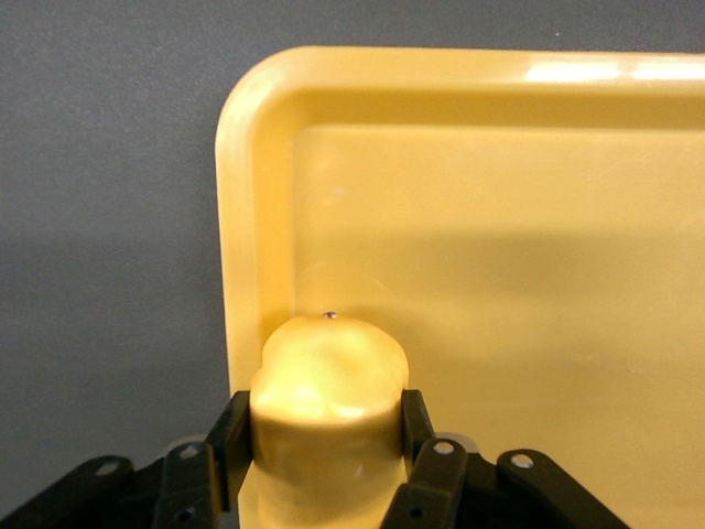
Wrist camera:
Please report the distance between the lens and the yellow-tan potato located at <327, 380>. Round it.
It's roughly 0.15 meters from the lens.
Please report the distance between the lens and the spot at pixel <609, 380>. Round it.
It's roughly 0.21 meters from the lens.
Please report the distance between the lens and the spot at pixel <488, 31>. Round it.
It's roughly 0.18 meters from the lens.
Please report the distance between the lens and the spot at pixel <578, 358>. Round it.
It's roughly 0.21 meters from the lens.
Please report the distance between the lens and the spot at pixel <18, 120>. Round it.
It's roughly 0.18 meters from the lens.
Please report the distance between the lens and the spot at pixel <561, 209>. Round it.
It's roughly 0.19 meters from the lens.
